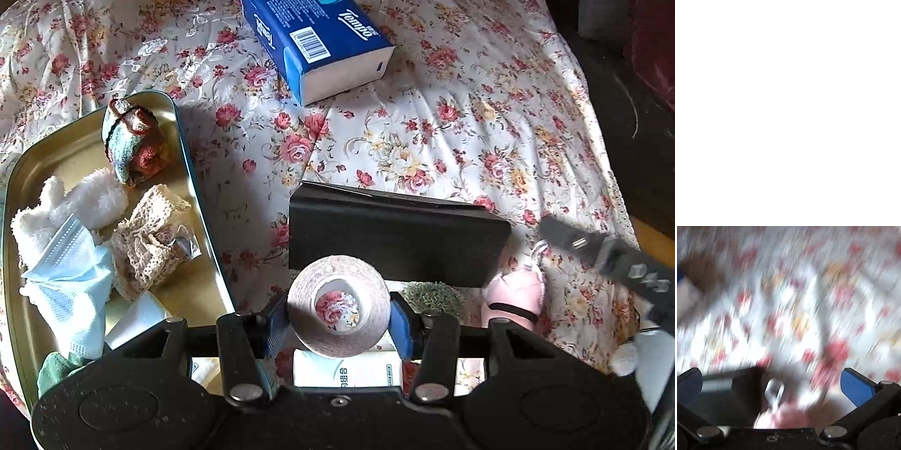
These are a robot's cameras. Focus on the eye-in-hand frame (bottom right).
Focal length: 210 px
- Report the depth value at the pink pouf seen at [791, 419].
- Maybe 169 mm.
- Report the depth value at the spot at [825, 419].
- Maybe 191 mm.
- Report the depth value at the spot at [701, 300].
- Maybe 328 mm.
- Report the depth value at the spot at [758, 294].
- Maybe 297 mm.
- Report the depth value at the spot at [677, 264].
- Maybe 401 mm.
